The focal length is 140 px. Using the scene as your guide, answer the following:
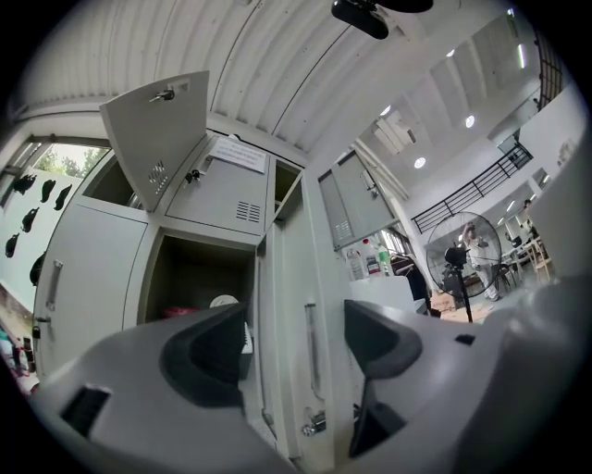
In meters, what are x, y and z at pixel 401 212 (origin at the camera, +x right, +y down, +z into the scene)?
(4.683, -1.046, 5.364)

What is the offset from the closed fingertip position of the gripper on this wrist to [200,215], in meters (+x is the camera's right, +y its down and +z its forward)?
(-0.253, -0.106, 0.201)

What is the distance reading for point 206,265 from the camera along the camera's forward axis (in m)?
0.491

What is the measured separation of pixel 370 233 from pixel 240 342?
467mm

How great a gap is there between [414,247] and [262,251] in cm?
634.8

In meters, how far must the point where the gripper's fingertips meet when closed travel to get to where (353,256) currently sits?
0.570

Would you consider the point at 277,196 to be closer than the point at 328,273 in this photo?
No

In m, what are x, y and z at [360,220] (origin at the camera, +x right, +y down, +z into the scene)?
(0.228, -0.054, 0.479)

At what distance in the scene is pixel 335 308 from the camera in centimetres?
9.1

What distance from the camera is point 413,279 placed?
60.13 inches

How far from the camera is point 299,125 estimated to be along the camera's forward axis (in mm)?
1339

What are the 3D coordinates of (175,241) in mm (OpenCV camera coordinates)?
(-317, 14, 296)

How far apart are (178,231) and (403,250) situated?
5009 mm

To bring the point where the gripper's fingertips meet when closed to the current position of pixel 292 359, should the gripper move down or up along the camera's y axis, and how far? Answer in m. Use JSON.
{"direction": "down", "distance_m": 0.079}

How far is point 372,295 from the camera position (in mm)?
453

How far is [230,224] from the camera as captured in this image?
349 mm

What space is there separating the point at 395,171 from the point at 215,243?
6.690 meters

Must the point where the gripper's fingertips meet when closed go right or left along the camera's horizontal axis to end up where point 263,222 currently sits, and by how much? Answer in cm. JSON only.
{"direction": "left", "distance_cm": 10.9}

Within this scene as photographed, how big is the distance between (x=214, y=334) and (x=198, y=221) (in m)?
0.333

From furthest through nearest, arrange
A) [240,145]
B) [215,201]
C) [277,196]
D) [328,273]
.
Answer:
[277,196] → [240,145] → [215,201] → [328,273]

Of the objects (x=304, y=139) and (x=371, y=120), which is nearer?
(x=371, y=120)

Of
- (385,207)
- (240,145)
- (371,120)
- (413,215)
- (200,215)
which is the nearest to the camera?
(200,215)

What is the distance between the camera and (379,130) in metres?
3.469

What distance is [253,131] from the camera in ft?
4.141

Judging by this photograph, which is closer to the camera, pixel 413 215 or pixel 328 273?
pixel 328 273

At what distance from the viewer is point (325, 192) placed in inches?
26.63

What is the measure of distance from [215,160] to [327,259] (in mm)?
516
